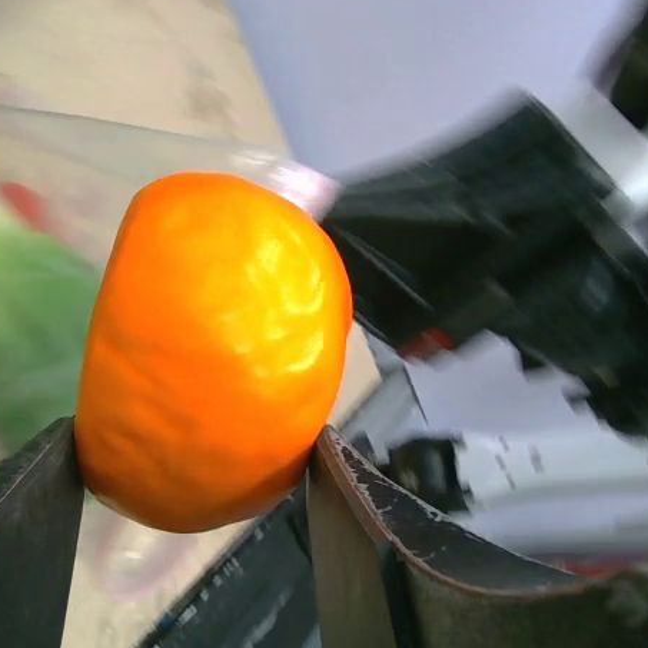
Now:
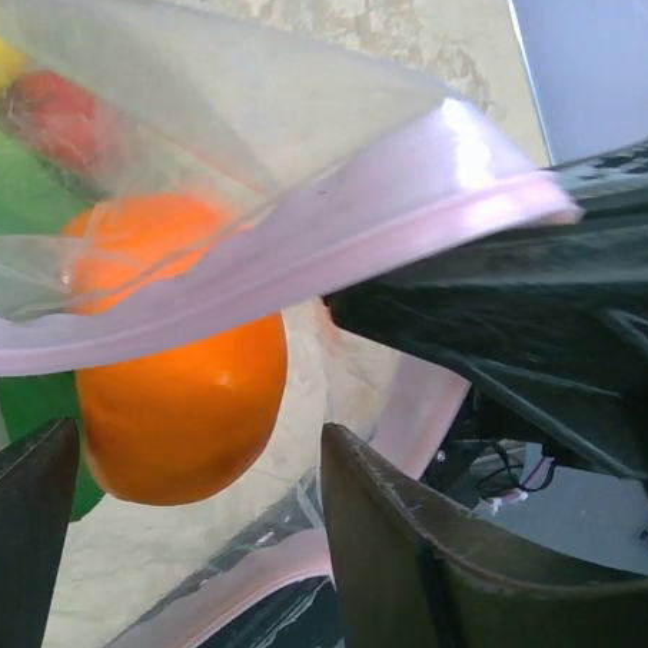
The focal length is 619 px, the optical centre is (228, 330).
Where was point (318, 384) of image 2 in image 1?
hidden
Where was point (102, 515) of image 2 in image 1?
hidden
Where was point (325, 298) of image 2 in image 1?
moved
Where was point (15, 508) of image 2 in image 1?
on the gripper
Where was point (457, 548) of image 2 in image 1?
on the gripper
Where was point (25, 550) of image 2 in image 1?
on the gripper
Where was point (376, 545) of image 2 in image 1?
on the gripper
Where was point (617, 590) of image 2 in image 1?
on the gripper
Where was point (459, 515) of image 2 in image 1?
on the gripper
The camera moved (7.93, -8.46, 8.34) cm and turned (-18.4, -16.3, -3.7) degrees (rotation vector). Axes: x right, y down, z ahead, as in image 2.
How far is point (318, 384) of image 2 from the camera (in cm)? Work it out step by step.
Match in image 1: hidden, so can't triangulate
Depth by eye ≈ 46.2 cm
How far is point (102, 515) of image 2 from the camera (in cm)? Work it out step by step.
Match in image 1: hidden, so can't triangulate
Depth by eye ≈ 36.6 cm
